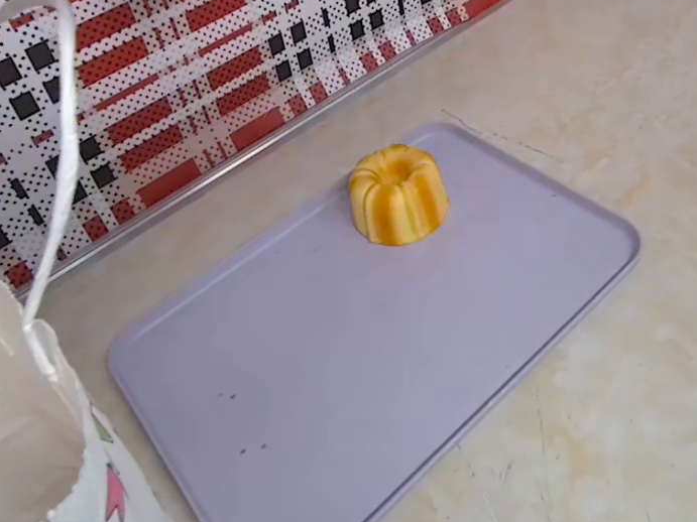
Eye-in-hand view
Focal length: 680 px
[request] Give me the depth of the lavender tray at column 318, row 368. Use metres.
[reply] roughly 0.513 m
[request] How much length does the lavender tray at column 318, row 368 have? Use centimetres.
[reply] roughly 38.0 cm
